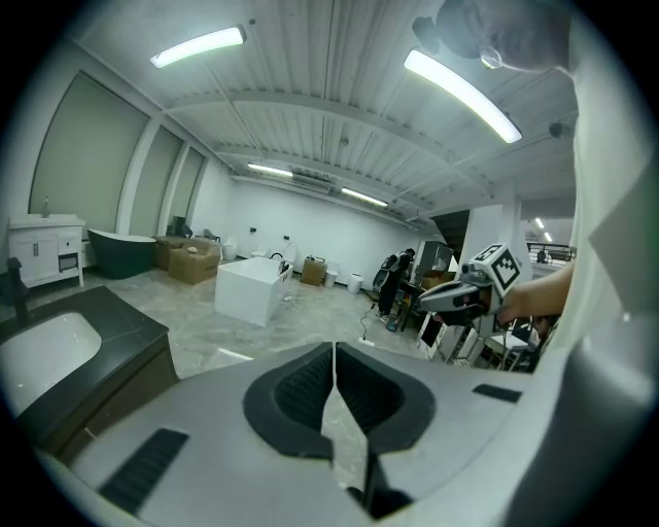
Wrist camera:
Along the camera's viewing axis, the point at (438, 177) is 2.41 m out.
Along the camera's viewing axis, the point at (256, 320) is 1.77 m out.
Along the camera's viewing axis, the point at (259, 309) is 1.75 m out.
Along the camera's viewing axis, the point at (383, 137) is 1.94 m out.
